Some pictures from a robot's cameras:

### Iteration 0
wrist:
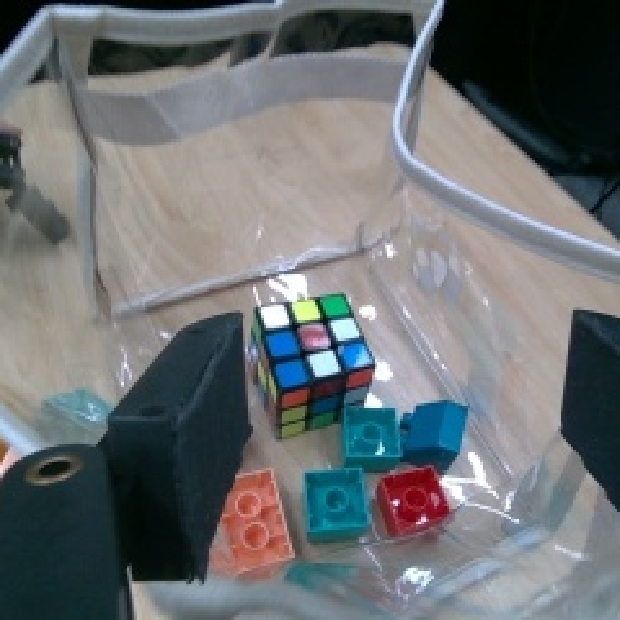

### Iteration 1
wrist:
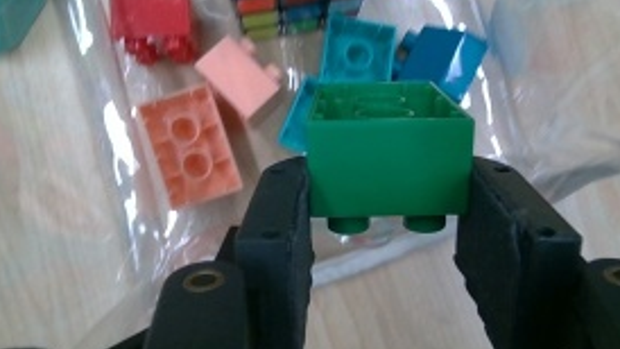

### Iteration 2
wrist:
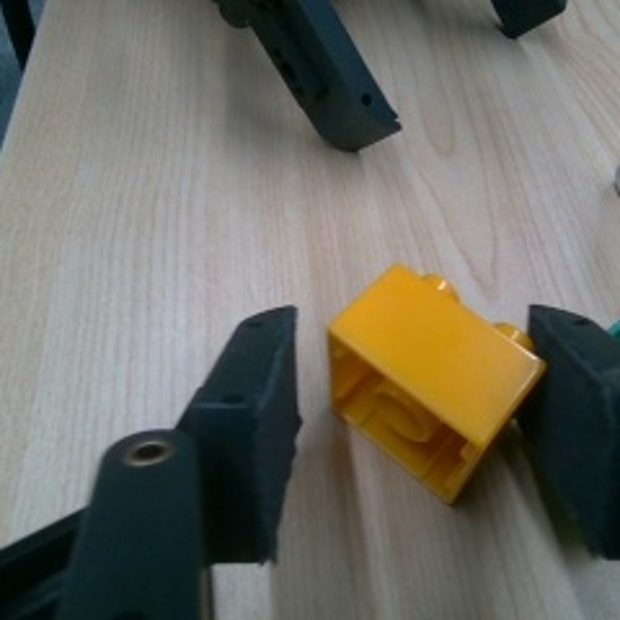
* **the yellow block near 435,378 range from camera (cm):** 8.1
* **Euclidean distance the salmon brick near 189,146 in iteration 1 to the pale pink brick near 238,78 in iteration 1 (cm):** 3.6
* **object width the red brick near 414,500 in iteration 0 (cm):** 3.6
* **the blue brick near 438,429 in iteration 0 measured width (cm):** 3.6
